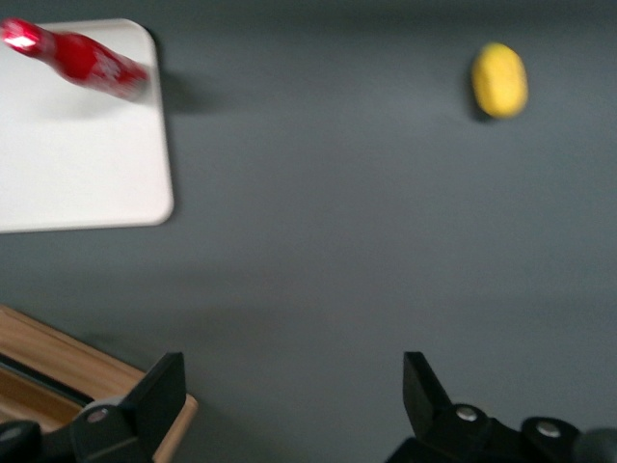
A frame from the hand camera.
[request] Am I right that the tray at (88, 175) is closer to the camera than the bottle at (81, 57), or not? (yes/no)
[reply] no
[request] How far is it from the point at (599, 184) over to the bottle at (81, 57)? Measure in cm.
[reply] 66.5 centimetres
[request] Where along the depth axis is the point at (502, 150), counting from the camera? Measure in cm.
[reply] 51.2 centimetres
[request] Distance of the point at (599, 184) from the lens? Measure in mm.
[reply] 521 millimetres
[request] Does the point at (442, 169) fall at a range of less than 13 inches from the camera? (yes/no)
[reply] no
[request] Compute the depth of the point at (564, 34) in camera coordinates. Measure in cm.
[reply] 48.6 centimetres
